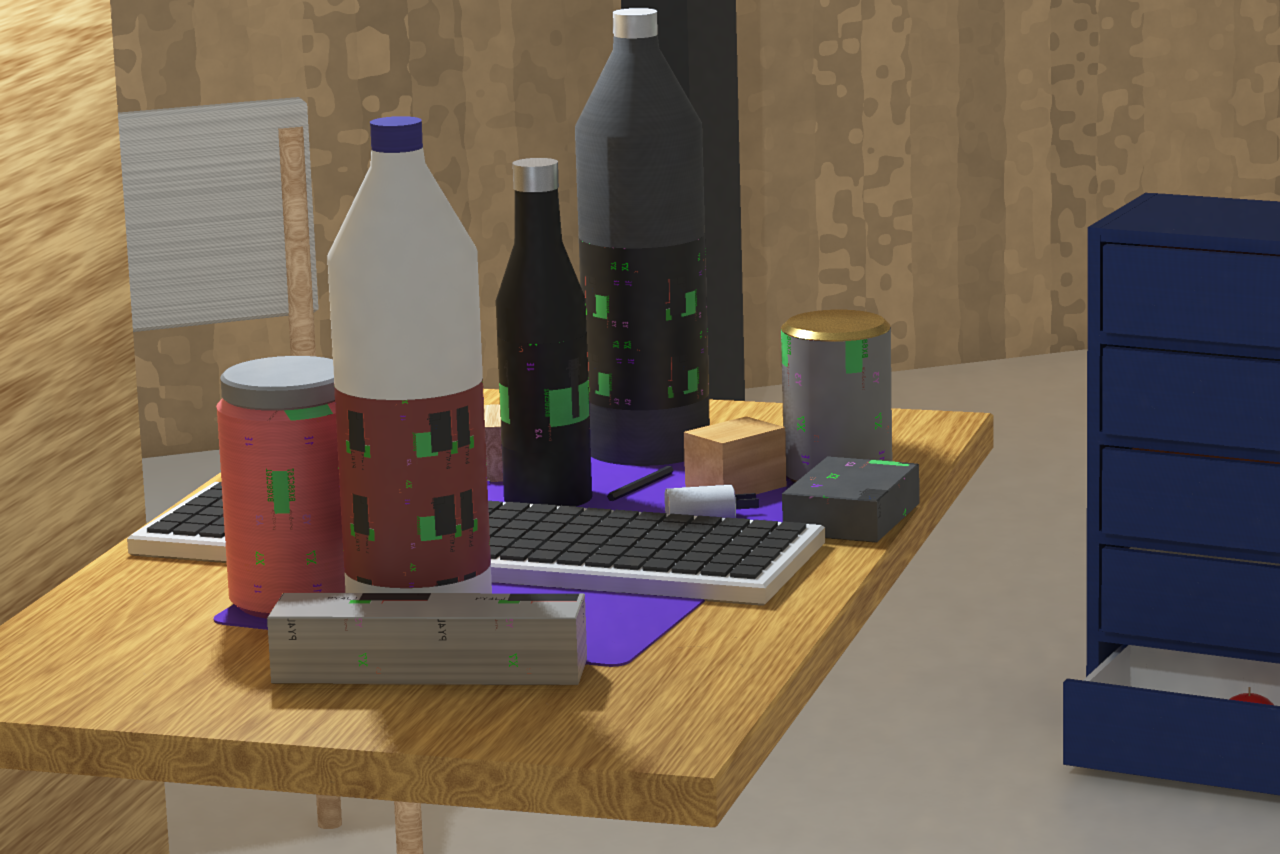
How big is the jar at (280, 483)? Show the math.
True size ≈ 14.5 cm
Edge pixels: (273, 357), (286, 592)
Apparent size = √((286 - 273)² + (592 - 357)²) = 235 px
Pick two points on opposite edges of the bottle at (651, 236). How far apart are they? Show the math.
True size ≈ 8.6 cm
Edge pixels: (579, 238), (704, 235)
Apparent size = √((704 - 579)² + (238 - 235)²) = 125 px
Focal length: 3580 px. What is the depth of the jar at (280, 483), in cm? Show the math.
Depth = focal length × true size / apparent size = 3580 × 14.5 / 235 = 220.9 cm
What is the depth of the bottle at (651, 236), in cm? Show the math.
Depth = focal length × true size / apparent size = 3580 × 8.6 / 125 = 246.3 cm
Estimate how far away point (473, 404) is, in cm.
210.5
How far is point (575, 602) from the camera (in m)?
2.07
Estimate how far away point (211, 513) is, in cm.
235.9
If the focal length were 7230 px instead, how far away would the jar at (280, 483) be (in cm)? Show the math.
Depth = focal length × true size / apparent size = 7230 × 14.5 / 235 = 446.1 cm
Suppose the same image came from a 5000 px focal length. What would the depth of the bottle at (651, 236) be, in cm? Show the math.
Depth = focal length × true size / apparent size = 5000 × 8.6 / 125 = 344.0 cm
